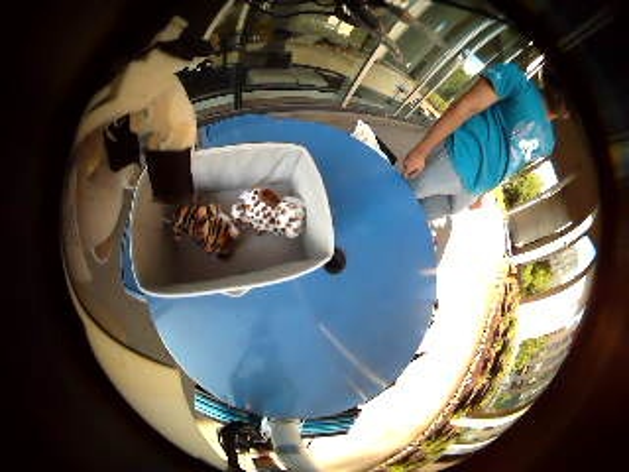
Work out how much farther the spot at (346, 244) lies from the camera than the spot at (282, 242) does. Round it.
Around 8 centimeters deeper.
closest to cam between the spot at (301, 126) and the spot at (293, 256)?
Going with the spot at (293, 256).
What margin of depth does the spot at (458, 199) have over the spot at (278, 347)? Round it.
About 43 centimeters.
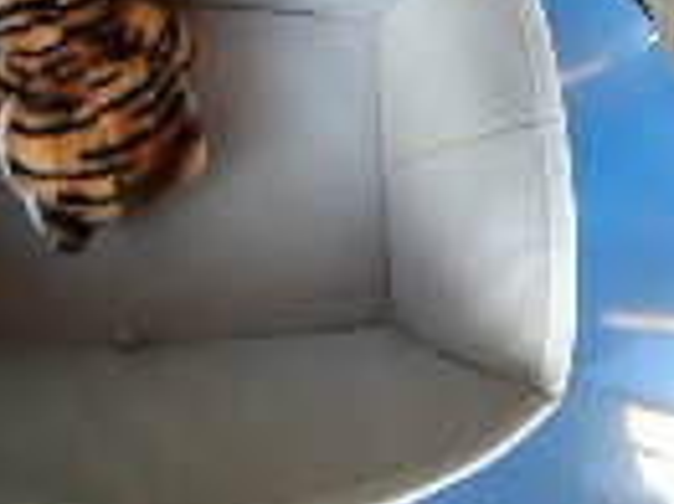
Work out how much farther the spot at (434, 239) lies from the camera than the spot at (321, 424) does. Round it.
Around 5 centimeters deeper.
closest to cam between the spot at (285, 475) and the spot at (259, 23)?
Going with the spot at (285, 475).
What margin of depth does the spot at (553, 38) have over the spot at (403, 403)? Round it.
About 16 centimeters.
